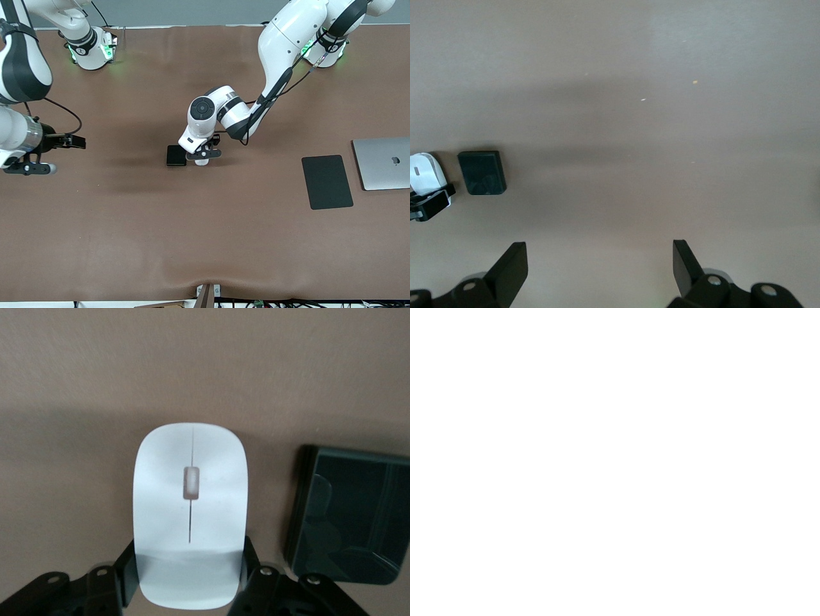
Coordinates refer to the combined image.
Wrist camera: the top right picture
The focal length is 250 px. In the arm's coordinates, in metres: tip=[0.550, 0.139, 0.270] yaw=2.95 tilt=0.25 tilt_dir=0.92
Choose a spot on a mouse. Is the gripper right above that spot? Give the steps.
Mouse: pixel (424, 172)
Going straight down, the gripper lands at: (626, 136)
Gap right in the picture ≈ -0.362 m
Gap up in the picture ≈ -0.062 m
Picture right, in the arm's axes = (cos(yaw), sin(yaw)) = (cos(2.95), sin(2.95)) = (-0.982, 0.190)
Picture up, in the arm's axes = (-sin(yaw), cos(yaw)) = (-0.190, -0.982)
Move = gap right * picture right + gap up * picture up = -0.362 * (-0.982, 0.190) + (-0.062) * (-0.190, -0.982) = (0.367, -0.008) m
New position = tip + move = (0.550, 0.139) + (0.367, -0.008) = (0.917, 0.131) m
Length of the move = sqrt(0.367^2 + (-0.008)^2) = 0.367 m
Lined up (within 0.02 m)? 0.367 >= 0.02, so no
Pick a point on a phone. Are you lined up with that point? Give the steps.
Phone: pixel (483, 172)
Going straight down, the gripper lands at: (626, 136)
Gap right in the picture ≈ -0.260 m
Gap up in the picture ≈ -0.067 m
Picture right, in the arm's axes = (cos(yaw), sin(yaw)) = (cos(2.95), sin(2.95)) = (-0.982, 0.190)
Picture up, in the arm's axes = (-sin(yaw), cos(yaw)) = (-0.190, -0.982)
Move = gap right * picture right + gap up * picture up = -0.260 * (-0.982, 0.190) + (-0.067) * (-0.190, -0.982) = (0.268, 0.016) m
New position = tip + move = (0.550, 0.139) + (0.268, 0.016) = (0.818, 0.155) m
Length of the move = sqrt(0.268^2 + 0.016^2) = 0.268 m
Lined up (within 0.02 m)? 0.268 >= 0.02, so no
